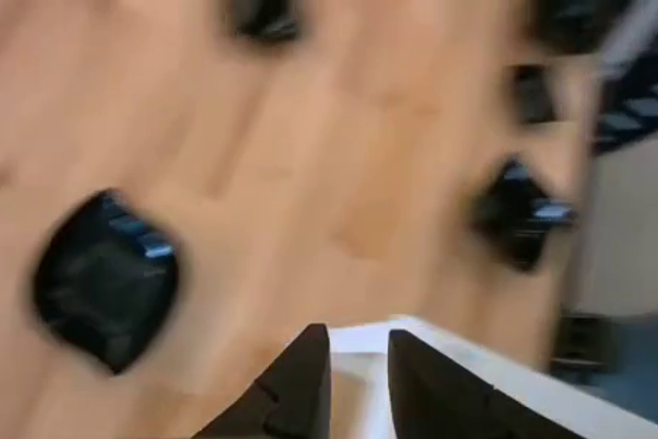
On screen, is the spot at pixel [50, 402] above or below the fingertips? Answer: Below
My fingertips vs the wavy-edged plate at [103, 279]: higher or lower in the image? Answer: Lower
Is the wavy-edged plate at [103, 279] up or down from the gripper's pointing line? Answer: Down
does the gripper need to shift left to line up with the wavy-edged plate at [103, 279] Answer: Yes
